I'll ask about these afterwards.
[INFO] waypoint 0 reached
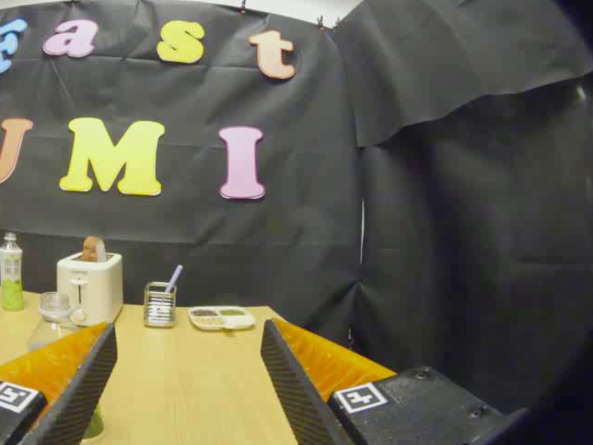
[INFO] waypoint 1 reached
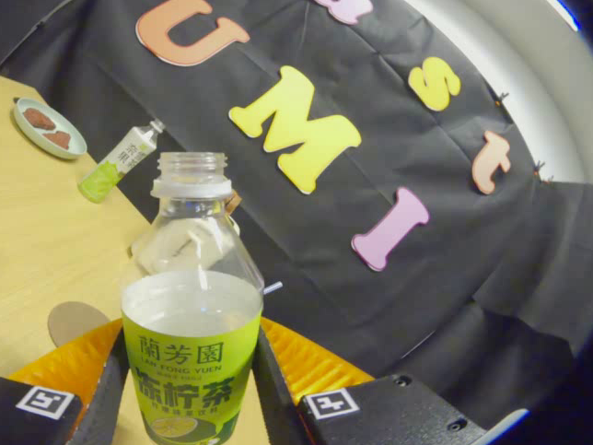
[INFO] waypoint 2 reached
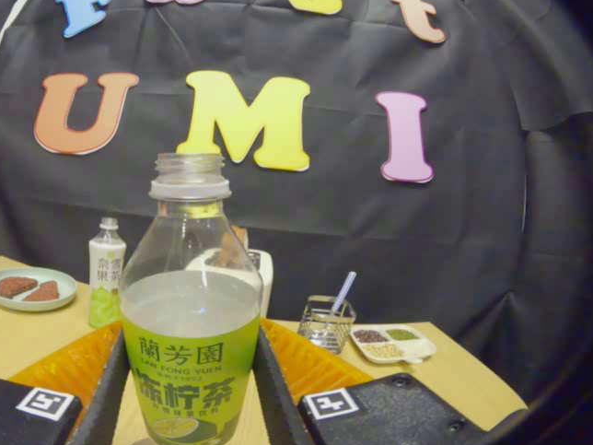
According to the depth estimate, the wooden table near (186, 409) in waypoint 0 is 28 centimetres from the camera.
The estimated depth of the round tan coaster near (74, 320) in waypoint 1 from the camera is 23 centimetres.
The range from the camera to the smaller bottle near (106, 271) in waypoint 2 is 35 centimetres.
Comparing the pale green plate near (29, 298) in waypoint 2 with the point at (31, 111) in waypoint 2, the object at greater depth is the point at (31, 111) in waypoint 2.
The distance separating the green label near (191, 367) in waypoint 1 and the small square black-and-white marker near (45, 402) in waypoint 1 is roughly 6 centimetres.
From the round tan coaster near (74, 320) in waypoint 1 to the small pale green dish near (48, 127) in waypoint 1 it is 49 centimetres.
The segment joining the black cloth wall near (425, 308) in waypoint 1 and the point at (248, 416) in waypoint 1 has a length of 65 centimetres.
